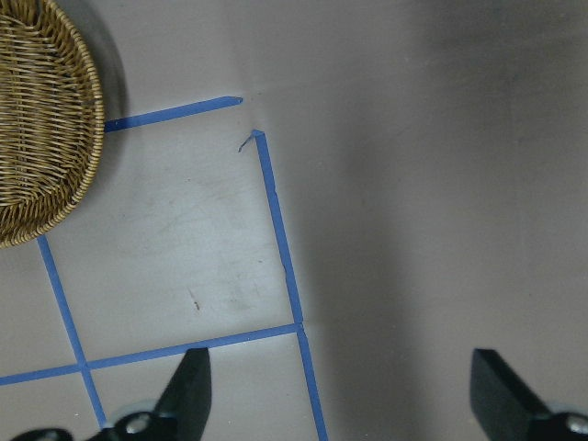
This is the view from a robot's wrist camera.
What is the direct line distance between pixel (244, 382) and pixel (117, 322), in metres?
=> About 0.149 metres
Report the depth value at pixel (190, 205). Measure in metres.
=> About 0.418 metres
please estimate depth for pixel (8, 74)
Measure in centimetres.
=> About 38.5 centimetres
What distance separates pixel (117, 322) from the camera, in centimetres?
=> About 44.8 centimetres
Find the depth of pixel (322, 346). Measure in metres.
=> About 0.452 metres
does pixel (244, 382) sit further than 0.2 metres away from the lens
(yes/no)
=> Yes
